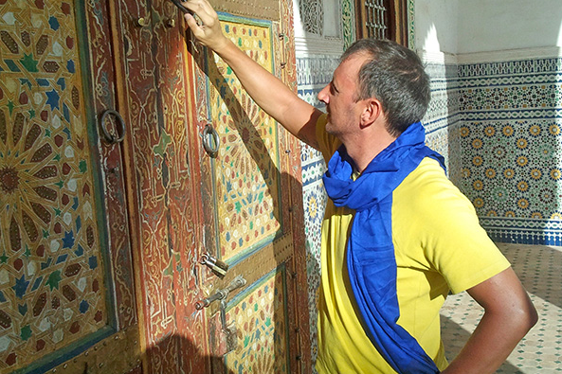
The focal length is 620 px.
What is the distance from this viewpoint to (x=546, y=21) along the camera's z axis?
477 cm

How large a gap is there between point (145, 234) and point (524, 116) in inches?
170

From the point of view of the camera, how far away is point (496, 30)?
494 cm

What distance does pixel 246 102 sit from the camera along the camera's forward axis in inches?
66.2

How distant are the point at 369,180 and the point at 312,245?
1.13 m

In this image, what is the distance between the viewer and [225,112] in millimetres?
1564

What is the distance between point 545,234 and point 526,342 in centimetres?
206

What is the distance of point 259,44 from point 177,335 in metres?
0.82

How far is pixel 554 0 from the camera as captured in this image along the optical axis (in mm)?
4726

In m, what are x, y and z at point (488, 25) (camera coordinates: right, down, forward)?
(1.64, -1.28, 4.96)

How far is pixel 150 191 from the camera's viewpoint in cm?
125

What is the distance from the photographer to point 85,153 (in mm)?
1100

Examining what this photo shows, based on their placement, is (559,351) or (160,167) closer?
(160,167)

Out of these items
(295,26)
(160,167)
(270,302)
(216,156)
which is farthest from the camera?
(295,26)

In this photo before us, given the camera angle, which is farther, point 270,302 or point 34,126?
point 270,302

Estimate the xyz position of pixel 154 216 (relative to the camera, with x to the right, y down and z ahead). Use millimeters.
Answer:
(-256, 60, 1262)

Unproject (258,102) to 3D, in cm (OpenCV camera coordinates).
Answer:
(-6, -22, 163)

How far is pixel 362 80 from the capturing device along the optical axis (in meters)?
1.30

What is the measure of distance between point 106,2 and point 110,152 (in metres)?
0.27

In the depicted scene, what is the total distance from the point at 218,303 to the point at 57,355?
521 mm

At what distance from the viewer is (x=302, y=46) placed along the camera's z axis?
2.25m

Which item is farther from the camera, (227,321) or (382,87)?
(227,321)

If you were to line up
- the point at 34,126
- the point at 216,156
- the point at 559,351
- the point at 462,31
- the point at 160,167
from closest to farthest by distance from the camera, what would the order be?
the point at 34,126, the point at 160,167, the point at 216,156, the point at 559,351, the point at 462,31
